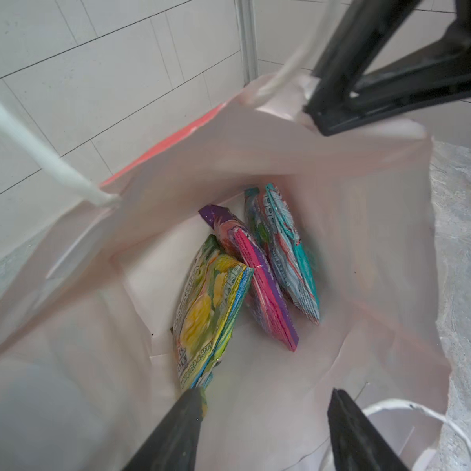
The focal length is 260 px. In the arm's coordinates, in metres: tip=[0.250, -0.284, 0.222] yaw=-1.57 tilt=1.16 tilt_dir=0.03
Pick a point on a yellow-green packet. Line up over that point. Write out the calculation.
Yellow-green packet: pixel (207, 318)
Going straight down, the gripper lands at: (284, 449)
Gap right in the picture: about -0.057 m
Gap up in the picture: about 0.074 m
Picture right, in the arm's axes = (cos(yaw), sin(yaw)) = (cos(-1.57), sin(-1.57)) = (0.001, -1.000)
Picture up, in the arm's axes = (-sin(yaw), cos(yaw)) = (1.000, 0.001)
Move = gap right * picture right + gap up * picture up = -0.057 * (0.001, -1.000) + 0.074 * (1.000, 0.001) = (0.074, 0.057) m
New position = tip + move = (0.250, -0.284) + (0.074, 0.057) = (0.324, -0.227) m
Distance to move = sqrt(0.074^2 + 0.057^2) = 0.093 m
Already lined up (within 0.02 m)? 0.093 >= 0.02, so no
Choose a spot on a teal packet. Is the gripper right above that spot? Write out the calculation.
Teal packet: pixel (286, 252)
Going straight down, the gripper lands at: (284, 449)
Gap right in the picture: about 0.011 m
Gap up in the picture: about 0.153 m
Picture right, in the arm's axes = (cos(yaw), sin(yaw)) = (cos(-1.57), sin(-1.57)) = (0.001, -1.000)
Picture up, in the arm's axes = (-sin(yaw), cos(yaw)) = (1.000, 0.001)
Move = gap right * picture right + gap up * picture up = 0.011 * (0.001, -1.000) + 0.153 * (1.000, 0.001) = (0.153, -0.011) m
New position = tip + move = (0.250, -0.284) + (0.153, -0.011) = (0.403, -0.295) m
Distance to move = sqrt(0.153^2 + (-0.011)^2) = 0.153 m
Lined up (within 0.02 m)? 0.153 >= 0.02, so no
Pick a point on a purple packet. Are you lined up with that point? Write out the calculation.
Purple packet: pixel (261, 286)
Going straight down, the gripper lands at: (284, 449)
Gap right in the picture: about -0.015 m
Gap up in the picture: about 0.119 m
Picture right, in the arm's axes = (cos(yaw), sin(yaw)) = (cos(-1.57), sin(-1.57)) = (0.001, -1.000)
Picture up, in the arm's axes = (-sin(yaw), cos(yaw)) = (1.000, 0.001)
Move = gap right * picture right + gap up * picture up = -0.015 * (0.001, -1.000) + 0.119 * (1.000, 0.001) = (0.119, 0.015) m
New position = tip + move = (0.250, -0.284) + (0.119, 0.015) = (0.369, -0.269) m
Distance to move = sqrt(0.119^2 + 0.015^2) = 0.120 m
Lined up (within 0.02 m)? 0.120 >= 0.02, so no
